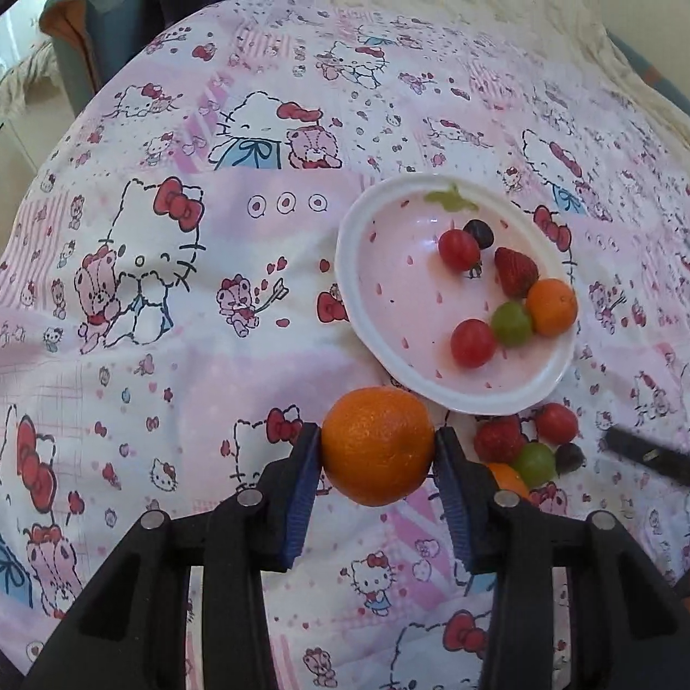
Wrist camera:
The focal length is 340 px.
Query: In a horizontally flipped copy of this photo, which side would the big orange at pixel [377, 446] be on compared with the small orange at pixel [508, 476], right or left? Format: JSON
Result: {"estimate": "right"}
Query: Wiping the photo from its left edge toward its right edge, which gets reached sooner, the big orange at pixel [377, 446] or the small orange at pixel [508, 476]? Format: JSON
Result: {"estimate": "the big orange"}
Query: Is the horizontal gap from the strawberry at pixel [515, 271] to the right edge bigger than half the image width? Format: JSON
Result: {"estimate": "no"}
